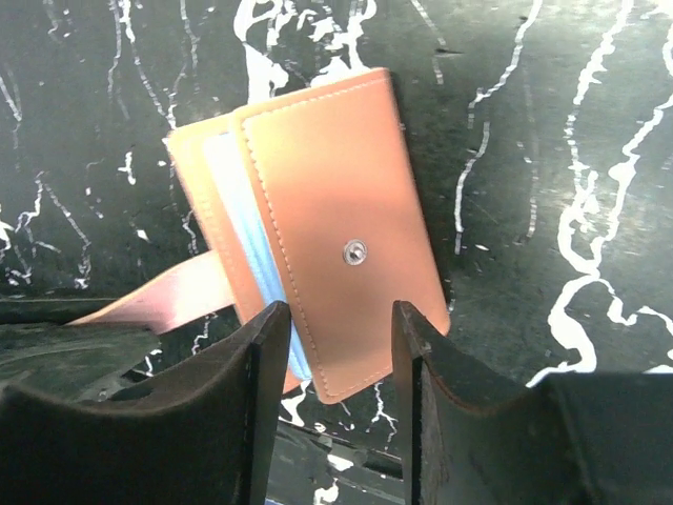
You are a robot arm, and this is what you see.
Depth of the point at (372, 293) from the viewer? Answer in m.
0.169 metres

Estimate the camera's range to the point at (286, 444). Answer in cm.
27.6 centimetres

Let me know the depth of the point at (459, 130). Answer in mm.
171 millimetres

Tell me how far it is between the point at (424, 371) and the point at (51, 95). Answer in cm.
22.7 centimetres

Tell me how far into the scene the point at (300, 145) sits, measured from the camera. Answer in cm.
14.6 centimetres

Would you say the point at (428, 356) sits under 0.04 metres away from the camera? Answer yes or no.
no

